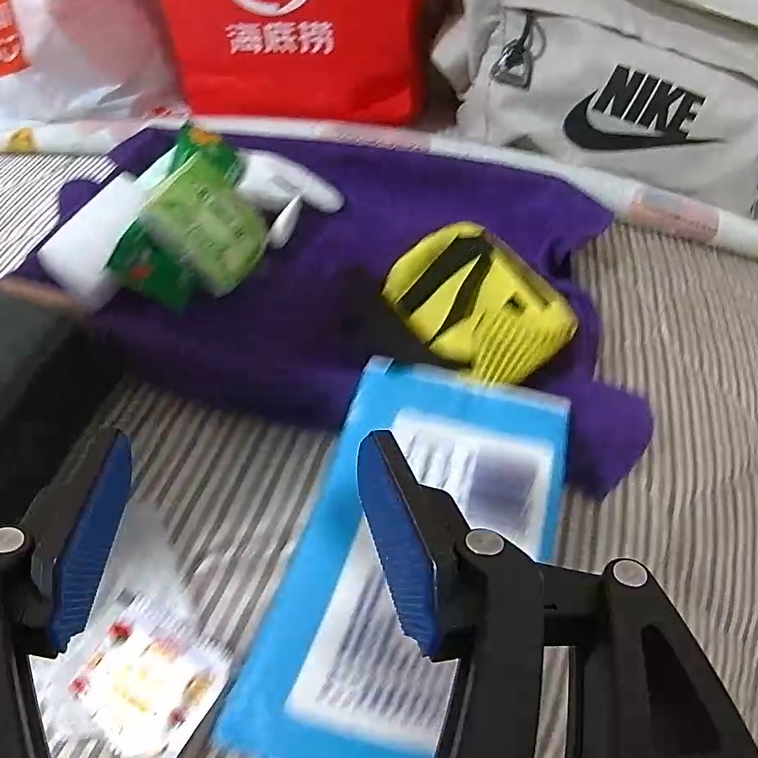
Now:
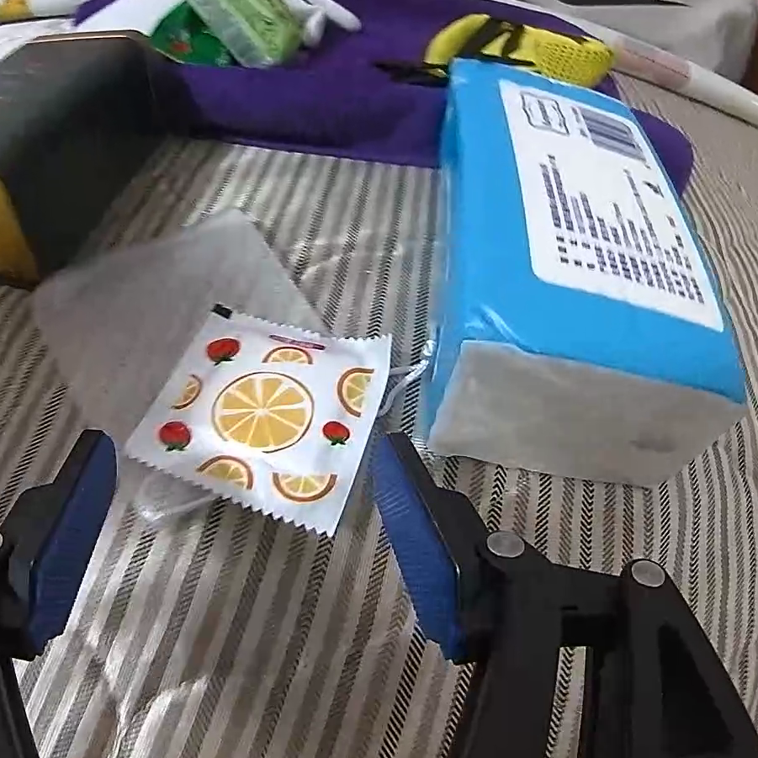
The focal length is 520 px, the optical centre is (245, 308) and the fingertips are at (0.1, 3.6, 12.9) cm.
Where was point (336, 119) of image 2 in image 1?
[265, 385]
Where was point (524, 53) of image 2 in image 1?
[464, 331]
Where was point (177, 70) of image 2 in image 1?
[121, 331]
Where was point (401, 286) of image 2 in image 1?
[277, 588]
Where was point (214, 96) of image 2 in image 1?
[156, 355]
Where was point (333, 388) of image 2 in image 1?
[181, 689]
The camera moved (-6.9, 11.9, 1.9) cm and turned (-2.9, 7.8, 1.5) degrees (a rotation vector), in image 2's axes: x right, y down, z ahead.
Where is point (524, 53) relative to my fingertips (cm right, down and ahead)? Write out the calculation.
In image 1: (464, 331)
Lens distortion: too large to triangulate
Depth by eye ≈ 20.2 cm
Right of the camera ≈ 13.4 cm
Down from the camera ≈ -12.3 cm
Offset = (right, down, depth) - fingertips = (13.4, -12.3, 20.2) - (0.1, 3.6, 12.9) = (13.3, -15.9, 7.3) cm
Between the fingers? no
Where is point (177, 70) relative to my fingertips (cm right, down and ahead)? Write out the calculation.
In image 1: (121, 331)
Lens distortion: too large to triangulate
Depth by eye ≈ 23.6 cm
Right of the camera ≈ -3.4 cm
Down from the camera ≈ -11.8 cm
Offset = (right, down, depth) - fingertips = (-3.4, -11.8, 23.6) - (0.1, 3.6, 12.9) = (-3.5, -15.4, 10.7) cm
Between the fingers? no
